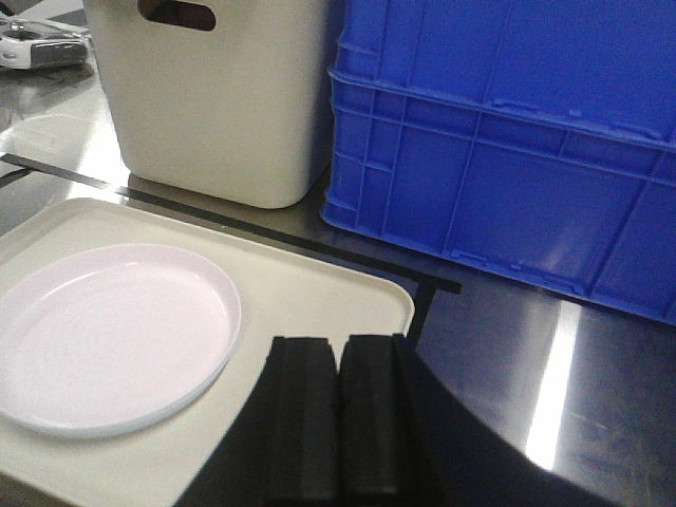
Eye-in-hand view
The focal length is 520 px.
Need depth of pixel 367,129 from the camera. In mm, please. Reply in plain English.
The camera is separated from pixel 367,129 by 477 mm.
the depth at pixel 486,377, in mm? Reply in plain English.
The picture puts pixel 486,377 at a depth of 407 mm.
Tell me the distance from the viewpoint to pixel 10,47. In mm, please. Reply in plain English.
From the viewpoint of this photo, pixel 10,47 is 774 mm away.
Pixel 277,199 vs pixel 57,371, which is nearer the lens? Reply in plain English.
Between pixel 277,199 and pixel 57,371, the one more in the foreground is pixel 57,371.
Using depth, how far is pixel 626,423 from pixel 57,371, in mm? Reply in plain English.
Straight-line distance, pixel 626,423 to pixel 57,371: 412 mm.
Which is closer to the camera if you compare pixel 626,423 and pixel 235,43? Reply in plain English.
Weighing pixel 626,423 against pixel 235,43 for camera distance, the nearer is pixel 626,423.
